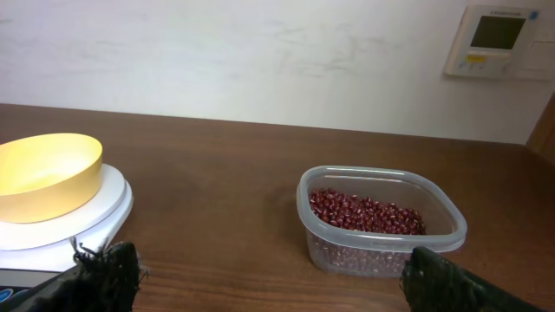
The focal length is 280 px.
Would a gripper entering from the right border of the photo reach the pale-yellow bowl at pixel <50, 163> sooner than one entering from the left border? No.
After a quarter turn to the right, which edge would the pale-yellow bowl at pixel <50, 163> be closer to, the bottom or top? Top.
